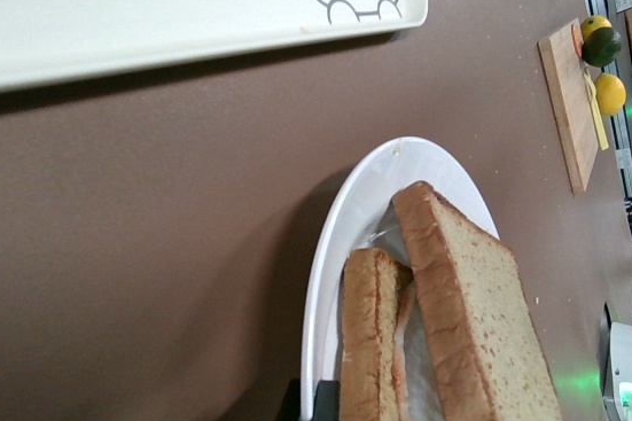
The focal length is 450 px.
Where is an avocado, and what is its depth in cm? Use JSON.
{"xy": [602, 46], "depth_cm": 82.7}
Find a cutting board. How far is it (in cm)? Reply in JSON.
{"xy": [563, 67], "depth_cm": 68.8}
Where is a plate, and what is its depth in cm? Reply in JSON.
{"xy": [406, 161], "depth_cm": 21.3}
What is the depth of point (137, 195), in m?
0.14
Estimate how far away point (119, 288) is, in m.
0.13
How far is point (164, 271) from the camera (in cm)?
14.4
